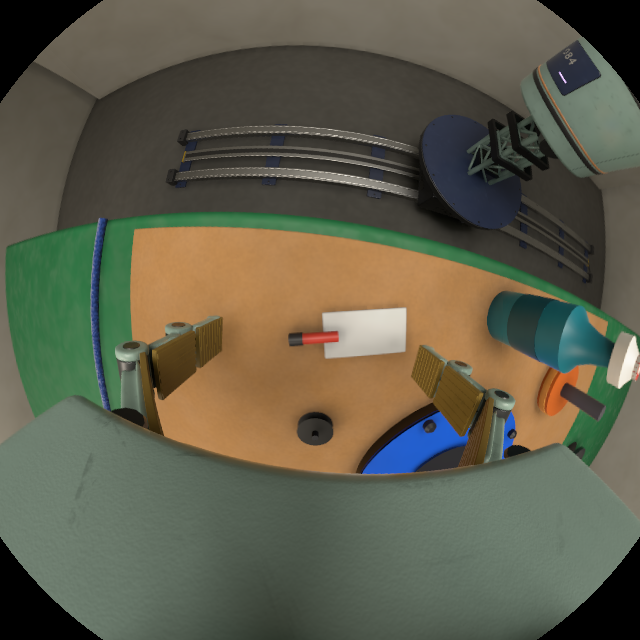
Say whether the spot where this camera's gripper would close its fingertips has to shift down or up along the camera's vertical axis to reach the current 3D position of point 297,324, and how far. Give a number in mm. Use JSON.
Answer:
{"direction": "up", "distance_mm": 20}

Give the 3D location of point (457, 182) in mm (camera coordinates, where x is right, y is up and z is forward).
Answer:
(477, 477, 612)

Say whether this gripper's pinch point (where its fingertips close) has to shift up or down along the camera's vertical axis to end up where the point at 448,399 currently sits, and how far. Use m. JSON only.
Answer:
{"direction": "down", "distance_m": 0.029}

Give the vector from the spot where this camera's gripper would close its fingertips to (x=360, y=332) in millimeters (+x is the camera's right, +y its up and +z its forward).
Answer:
(42, 12, 41)

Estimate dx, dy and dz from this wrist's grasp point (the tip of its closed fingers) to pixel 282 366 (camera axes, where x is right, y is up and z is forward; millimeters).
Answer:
(-42, -27, 55)

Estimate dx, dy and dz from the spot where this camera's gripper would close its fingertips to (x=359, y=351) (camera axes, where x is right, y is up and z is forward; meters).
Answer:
(0.042, -0.009, 0.046)

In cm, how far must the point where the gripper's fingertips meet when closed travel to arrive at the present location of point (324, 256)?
9.4

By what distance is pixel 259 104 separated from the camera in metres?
0.756

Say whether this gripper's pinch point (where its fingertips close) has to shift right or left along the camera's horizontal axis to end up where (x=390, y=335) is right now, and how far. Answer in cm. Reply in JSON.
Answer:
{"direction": "right", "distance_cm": 7.5}

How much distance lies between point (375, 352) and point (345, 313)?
5.4 cm

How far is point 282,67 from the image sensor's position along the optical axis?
69.3 centimetres

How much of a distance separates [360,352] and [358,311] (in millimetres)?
45

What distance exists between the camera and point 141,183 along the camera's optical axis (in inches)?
32.46

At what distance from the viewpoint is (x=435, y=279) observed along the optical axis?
233 mm

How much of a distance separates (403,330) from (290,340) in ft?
0.393

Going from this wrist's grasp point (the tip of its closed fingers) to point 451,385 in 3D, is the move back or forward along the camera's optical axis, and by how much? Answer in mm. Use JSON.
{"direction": "back", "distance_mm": 62}

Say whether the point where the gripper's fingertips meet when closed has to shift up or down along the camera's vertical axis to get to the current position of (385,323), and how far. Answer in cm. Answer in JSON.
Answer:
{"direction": "up", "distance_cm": 2.1}

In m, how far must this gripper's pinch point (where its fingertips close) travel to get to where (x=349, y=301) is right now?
0.066

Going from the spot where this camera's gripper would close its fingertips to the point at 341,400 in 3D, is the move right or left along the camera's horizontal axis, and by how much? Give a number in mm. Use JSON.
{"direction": "right", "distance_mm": 25}

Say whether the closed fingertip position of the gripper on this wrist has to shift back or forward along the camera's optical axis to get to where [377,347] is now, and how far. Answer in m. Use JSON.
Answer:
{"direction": "forward", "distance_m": 0.045}
